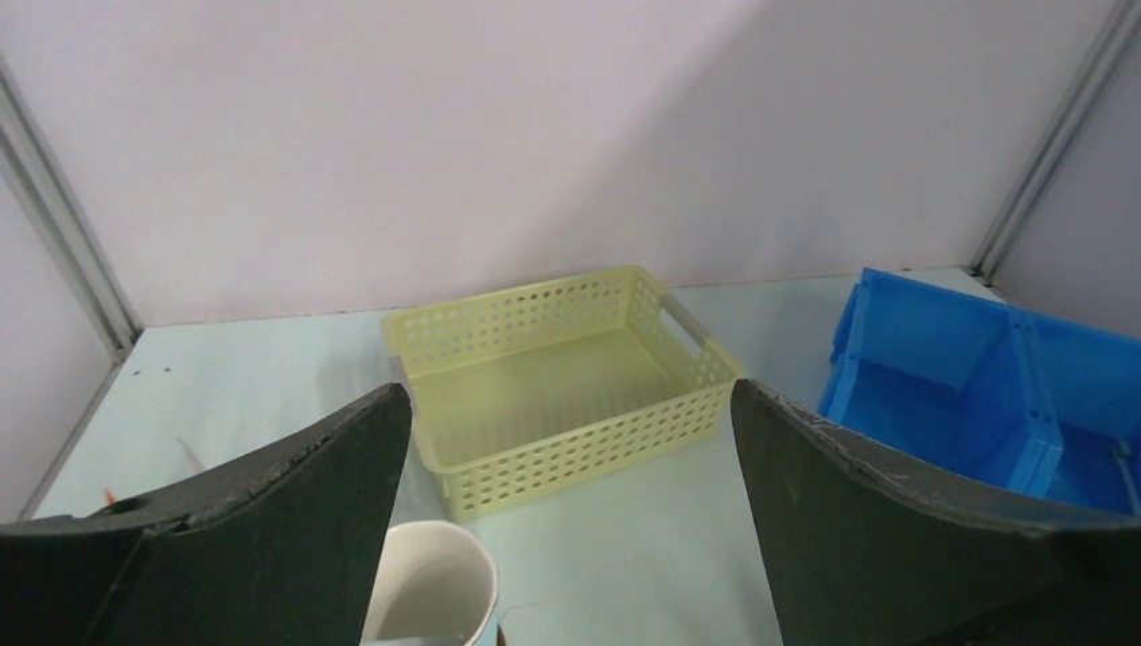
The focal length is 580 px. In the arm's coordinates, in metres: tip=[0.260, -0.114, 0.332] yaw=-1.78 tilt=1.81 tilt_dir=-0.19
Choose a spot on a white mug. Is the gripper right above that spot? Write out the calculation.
White mug: at (433, 602)
Going straight down, the gripper lands: below the image
Offset right in the image ≈ -0.071 m
Offset up in the image ≈ 0.069 m
Image right, in the arm's axes = (cos(yaw), sin(yaw)) = (cos(-1.78), sin(-1.78)) = (-0.208, -0.978)
Image up, in the arm's axes = (-sin(yaw), cos(yaw)) = (0.978, -0.208)
Move = offset right · image right + offset up · image up = -0.071 · (-0.208, -0.978) + 0.069 · (0.978, -0.208) = (0.082, 0.055) m
Target = tip + move = (0.260, -0.114) + (0.082, 0.055) = (0.342, -0.059) m
Distance to move = √(0.082² + 0.055²) = 0.099 m
Lined up (within 0.02 m)? 0.099 ≥ 0.02, so no
